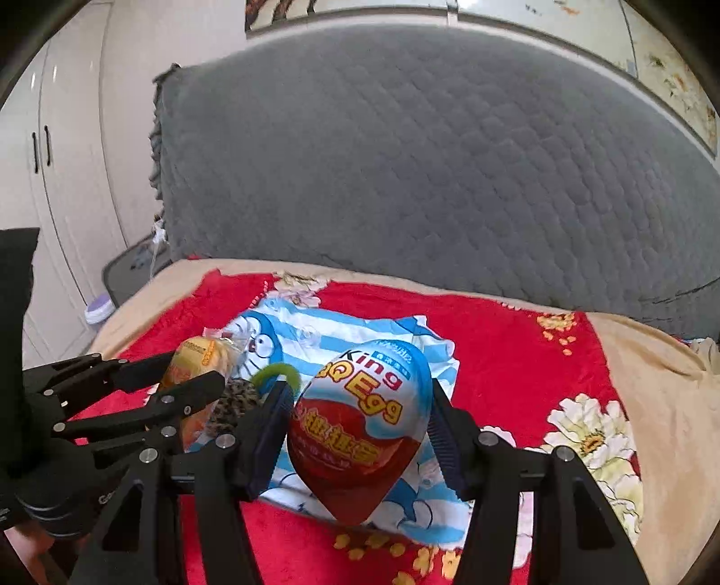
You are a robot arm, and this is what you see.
Need depth of the point at column 544, row 241 from the camera. Report lengths in centimetres.
Answer: 45.8 cm
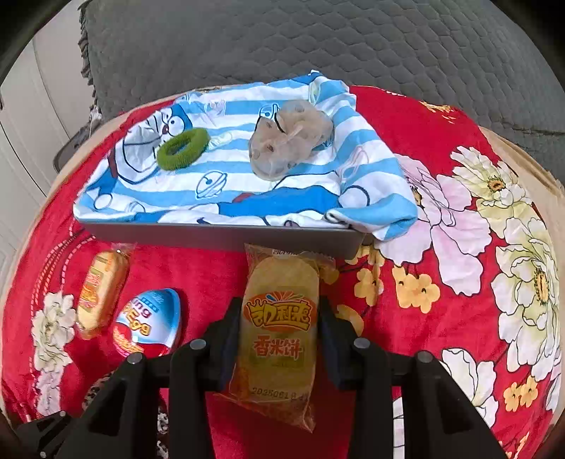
Need depth of the point at column 154, row 370 from the camera. Report lengths in centimetres.
Answer: 6.3 cm
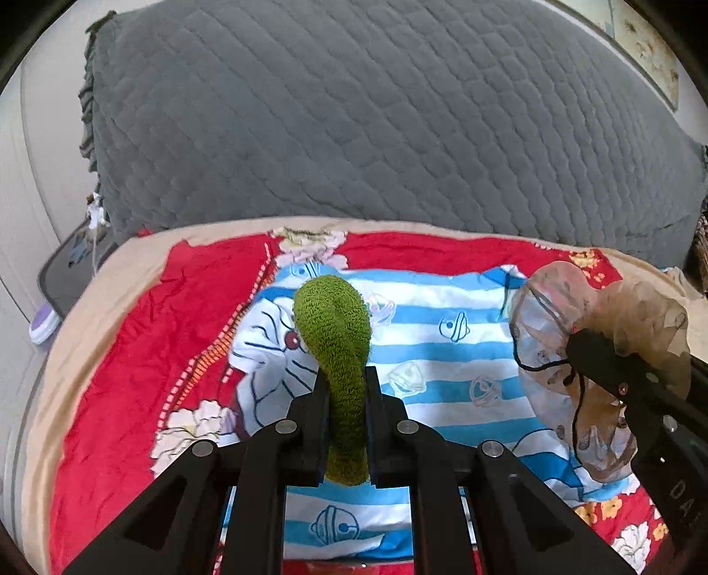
Need depth of the point at column 446, row 141 from the camera. Report lengths in centimetres.
Answer: 38.4 cm
